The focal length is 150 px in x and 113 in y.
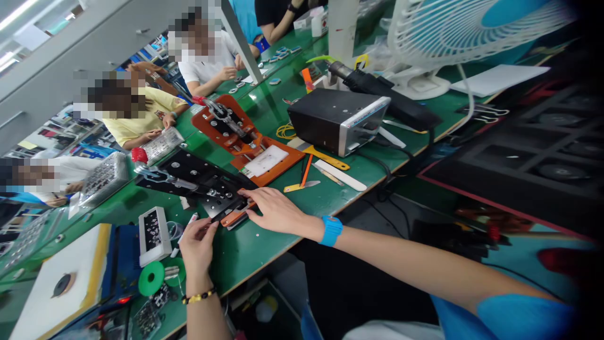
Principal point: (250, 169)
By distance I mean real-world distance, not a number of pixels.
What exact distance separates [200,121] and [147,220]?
1.649 feet

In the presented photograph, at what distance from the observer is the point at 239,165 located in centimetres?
45.8

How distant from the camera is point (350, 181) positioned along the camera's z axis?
12.35 inches

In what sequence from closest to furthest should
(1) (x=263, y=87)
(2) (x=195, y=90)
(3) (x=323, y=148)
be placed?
(3) (x=323, y=148), (1) (x=263, y=87), (2) (x=195, y=90)

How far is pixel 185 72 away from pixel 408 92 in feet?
3.598

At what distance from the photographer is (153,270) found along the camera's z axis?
32.8 cm

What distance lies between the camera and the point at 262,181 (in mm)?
390

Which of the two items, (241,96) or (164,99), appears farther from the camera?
(164,99)

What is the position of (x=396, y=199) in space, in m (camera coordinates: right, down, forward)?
(0.828, 0.228, 0.834)

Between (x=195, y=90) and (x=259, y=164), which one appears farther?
(x=195, y=90)

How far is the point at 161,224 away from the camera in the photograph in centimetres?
45.1

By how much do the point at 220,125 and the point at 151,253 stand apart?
1.570 feet

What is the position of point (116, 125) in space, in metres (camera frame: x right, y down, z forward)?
(-0.809, -0.349, 0.885)

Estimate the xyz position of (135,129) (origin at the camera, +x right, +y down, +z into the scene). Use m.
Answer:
(-0.718, -0.329, 0.913)

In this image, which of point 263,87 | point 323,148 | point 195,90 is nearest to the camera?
point 323,148

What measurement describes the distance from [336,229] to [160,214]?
0.510 meters

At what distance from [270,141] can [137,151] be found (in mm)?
334

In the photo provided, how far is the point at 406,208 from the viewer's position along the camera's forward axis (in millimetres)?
828

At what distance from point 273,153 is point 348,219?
0.881 meters

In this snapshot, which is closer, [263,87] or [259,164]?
[259,164]

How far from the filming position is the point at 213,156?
0.815 metres

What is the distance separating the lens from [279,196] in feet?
1.068

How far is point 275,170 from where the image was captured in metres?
0.394
